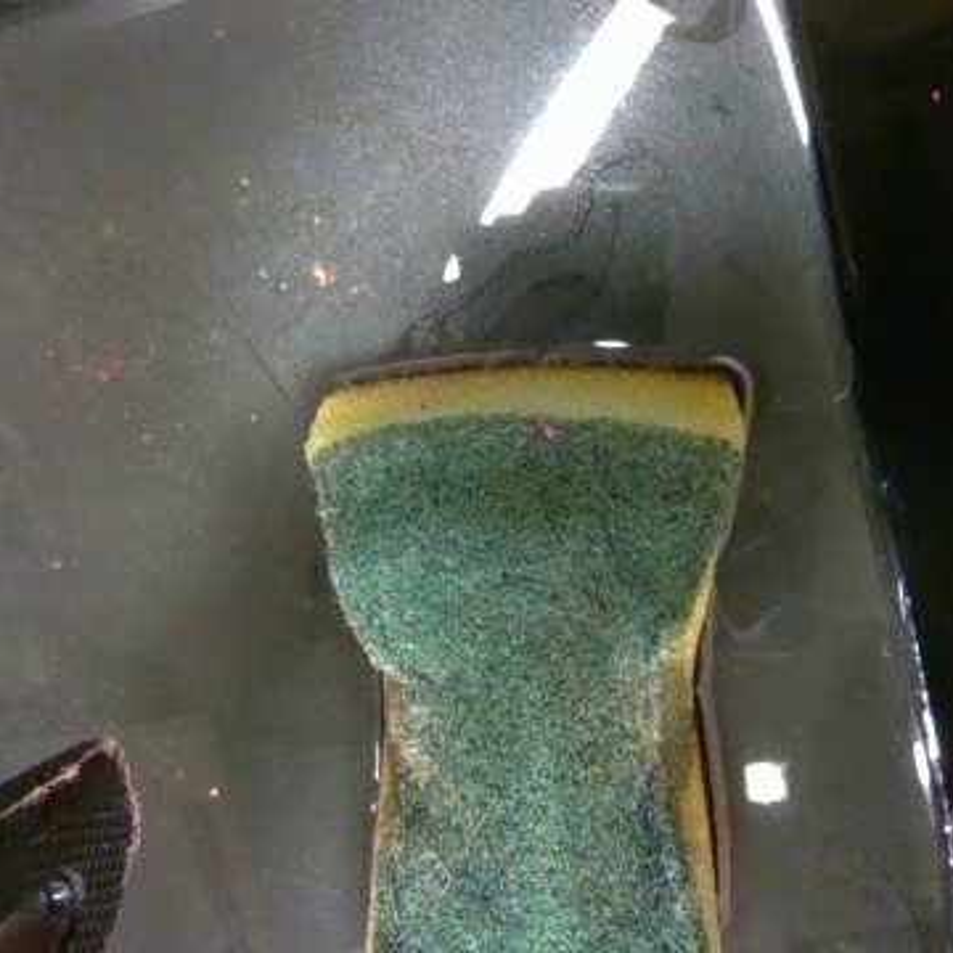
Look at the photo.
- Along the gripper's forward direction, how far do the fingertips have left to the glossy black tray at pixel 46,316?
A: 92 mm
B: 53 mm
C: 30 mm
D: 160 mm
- B: 53 mm
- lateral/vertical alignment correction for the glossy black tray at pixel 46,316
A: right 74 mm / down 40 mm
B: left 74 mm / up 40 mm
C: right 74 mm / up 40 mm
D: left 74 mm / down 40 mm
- B: left 74 mm / up 40 mm
